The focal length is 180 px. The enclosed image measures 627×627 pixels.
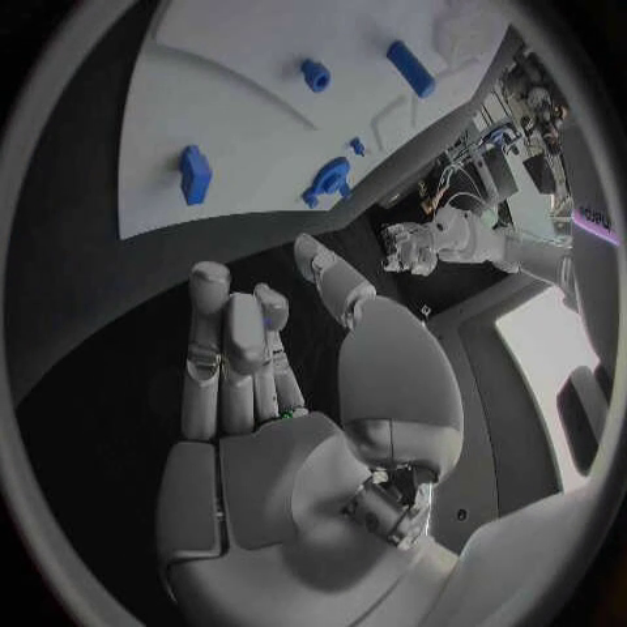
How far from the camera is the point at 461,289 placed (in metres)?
1.964

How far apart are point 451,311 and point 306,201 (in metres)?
2.868

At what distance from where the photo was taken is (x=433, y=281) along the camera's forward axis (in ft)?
7.187

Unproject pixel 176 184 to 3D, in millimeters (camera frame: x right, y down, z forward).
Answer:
(-93, -73, 91)

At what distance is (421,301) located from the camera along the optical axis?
8.053 ft

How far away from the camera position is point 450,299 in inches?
84.38

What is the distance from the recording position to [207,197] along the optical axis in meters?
0.126

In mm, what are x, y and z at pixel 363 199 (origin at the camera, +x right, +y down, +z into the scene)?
(180, -298, 510)

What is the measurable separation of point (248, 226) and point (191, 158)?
0.172 meters

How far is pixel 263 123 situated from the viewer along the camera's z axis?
96mm

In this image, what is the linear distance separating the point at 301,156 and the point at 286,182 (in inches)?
1.42

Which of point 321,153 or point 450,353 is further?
point 450,353

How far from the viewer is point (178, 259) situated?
0.583 feet

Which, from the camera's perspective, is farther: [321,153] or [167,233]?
[321,153]

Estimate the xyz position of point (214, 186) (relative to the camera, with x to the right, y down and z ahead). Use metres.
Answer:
(-0.079, -0.086, 0.121)

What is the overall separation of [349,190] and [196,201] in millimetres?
274

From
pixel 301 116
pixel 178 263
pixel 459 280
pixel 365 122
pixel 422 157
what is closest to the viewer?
pixel 301 116

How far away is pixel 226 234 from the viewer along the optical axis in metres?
0.216

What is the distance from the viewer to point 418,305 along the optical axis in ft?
8.217

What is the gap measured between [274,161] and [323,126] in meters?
0.053

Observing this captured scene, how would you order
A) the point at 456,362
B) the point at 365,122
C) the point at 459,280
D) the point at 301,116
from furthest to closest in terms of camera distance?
1. the point at 459,280
2. the point at 456,362
3. the point at 365,122
4. the point at 301,116

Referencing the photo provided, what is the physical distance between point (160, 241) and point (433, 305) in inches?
120.58

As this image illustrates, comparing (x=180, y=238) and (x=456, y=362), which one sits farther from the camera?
(x=456, y=362)
